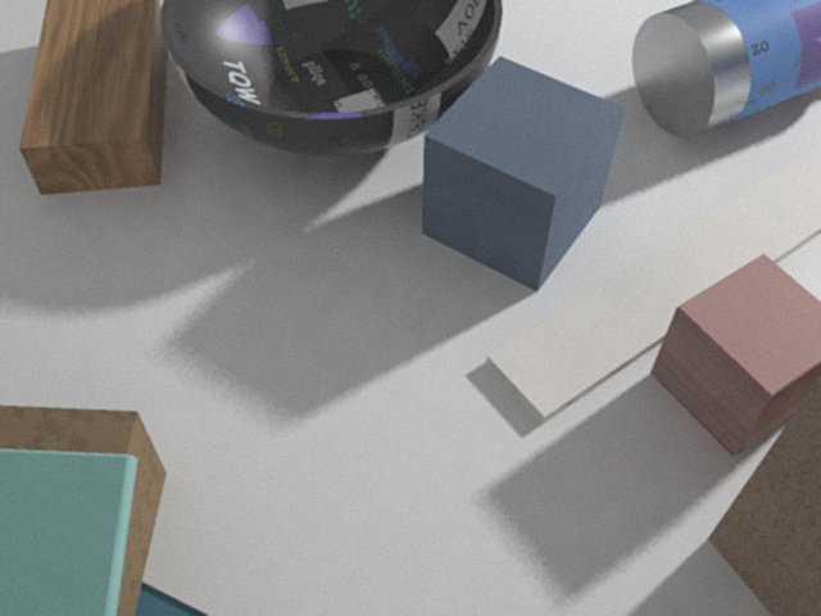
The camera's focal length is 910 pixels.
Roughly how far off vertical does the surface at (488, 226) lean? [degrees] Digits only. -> 0
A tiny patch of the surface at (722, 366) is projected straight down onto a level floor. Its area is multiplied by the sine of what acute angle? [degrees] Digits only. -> 0
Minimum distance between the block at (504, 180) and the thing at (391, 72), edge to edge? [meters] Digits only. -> 0.004
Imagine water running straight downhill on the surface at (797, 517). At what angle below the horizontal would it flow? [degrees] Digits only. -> 90
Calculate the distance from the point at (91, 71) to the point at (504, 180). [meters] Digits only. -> 0.157
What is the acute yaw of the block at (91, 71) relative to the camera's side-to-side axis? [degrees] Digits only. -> 83
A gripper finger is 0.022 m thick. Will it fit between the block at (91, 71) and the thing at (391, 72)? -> no
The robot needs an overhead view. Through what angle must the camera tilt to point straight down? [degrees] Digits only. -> 36
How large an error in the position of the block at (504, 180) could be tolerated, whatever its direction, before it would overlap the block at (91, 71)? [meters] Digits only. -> 0.093
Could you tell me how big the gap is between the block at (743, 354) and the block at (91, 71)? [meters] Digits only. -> 0.175
